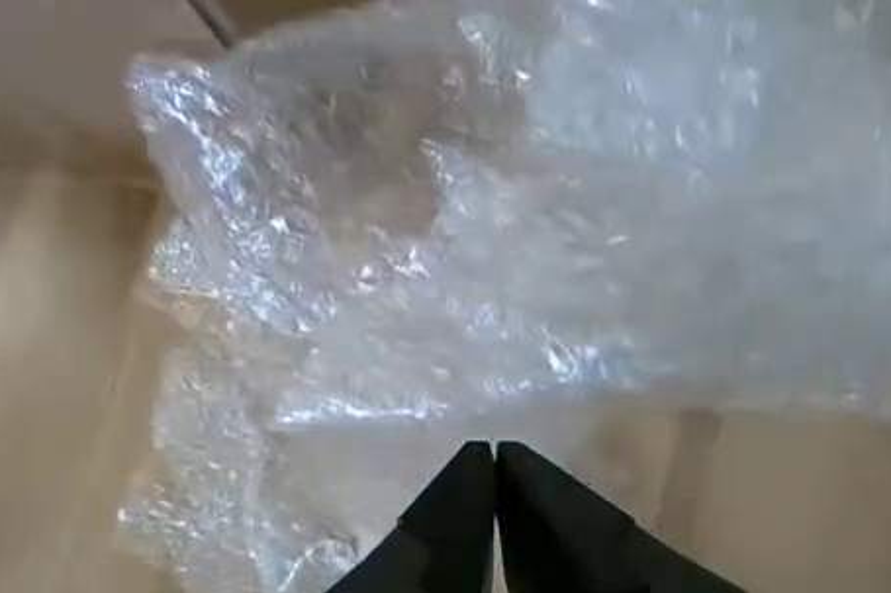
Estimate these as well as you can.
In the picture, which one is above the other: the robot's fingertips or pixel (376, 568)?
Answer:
The robot's fingertips.
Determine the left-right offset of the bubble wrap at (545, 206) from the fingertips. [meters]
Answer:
Right by 0.031 m.
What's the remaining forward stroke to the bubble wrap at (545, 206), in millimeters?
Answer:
Roughly 151 mm.
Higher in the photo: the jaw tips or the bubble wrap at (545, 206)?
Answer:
The bubble wrap at (545, 206).
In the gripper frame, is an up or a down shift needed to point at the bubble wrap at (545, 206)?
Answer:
Up.
